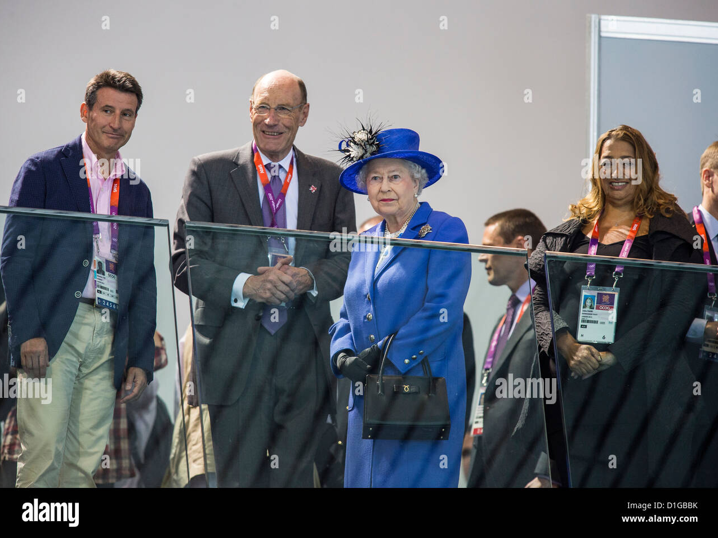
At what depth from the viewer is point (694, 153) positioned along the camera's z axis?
18.1 feet

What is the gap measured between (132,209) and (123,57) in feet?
8.53

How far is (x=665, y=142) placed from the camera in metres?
5.50

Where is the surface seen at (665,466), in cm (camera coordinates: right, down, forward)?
(102, 66, 283)

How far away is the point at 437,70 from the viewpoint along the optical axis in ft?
18.5

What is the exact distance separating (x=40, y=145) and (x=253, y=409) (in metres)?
3.32

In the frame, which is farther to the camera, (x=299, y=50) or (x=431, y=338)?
(x=299, y=50)

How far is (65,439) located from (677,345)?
2003 mm

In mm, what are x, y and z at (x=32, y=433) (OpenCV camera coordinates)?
(-962, 485, 2507)

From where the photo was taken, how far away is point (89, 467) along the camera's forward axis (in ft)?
8.32

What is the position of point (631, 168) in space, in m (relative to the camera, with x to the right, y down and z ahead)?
(1.03, -0.38, 3.22)

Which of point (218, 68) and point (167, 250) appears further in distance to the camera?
point (218, 68)

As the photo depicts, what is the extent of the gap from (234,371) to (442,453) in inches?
27.0

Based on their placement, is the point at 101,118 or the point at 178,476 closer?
the point at 178,476

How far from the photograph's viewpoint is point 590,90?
5.60 metres

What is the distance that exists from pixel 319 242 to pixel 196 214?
26.0 inches

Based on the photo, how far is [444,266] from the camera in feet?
8.69

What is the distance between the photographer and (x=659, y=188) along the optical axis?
10.5 ft

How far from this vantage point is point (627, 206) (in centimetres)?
319

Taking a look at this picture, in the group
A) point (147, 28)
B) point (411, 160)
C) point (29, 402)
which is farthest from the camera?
point (147, 28)

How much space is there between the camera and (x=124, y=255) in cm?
262

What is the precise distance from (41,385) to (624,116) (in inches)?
167

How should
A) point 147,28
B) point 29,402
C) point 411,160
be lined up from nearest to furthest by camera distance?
point 29,402
point 411,160
point 147,28
